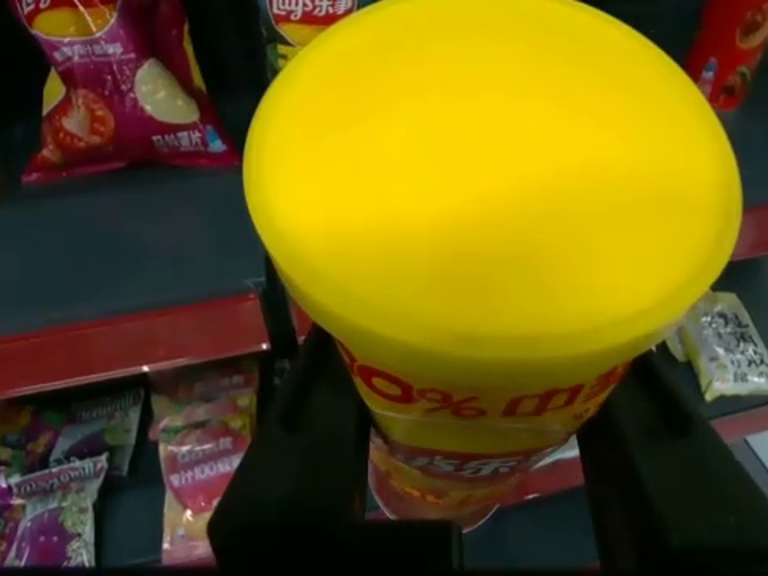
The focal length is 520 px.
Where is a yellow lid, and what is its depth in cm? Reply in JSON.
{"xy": [493, 178], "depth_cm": 6.1}
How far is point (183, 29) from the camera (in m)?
0.45
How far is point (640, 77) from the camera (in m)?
0.07
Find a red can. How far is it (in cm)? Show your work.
Pixel: (744, 24)
Edge pixels: (700, 32), (759, 59)
Size in the image = √((759 - 700)² + (59 - 32)²) = 65 px
Real size ≈ 6.0 cm
Distance from the camera = focal length · real size / size in the image = 520 · 6.0 / 65 = 48.0 cm
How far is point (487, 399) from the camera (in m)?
0.06
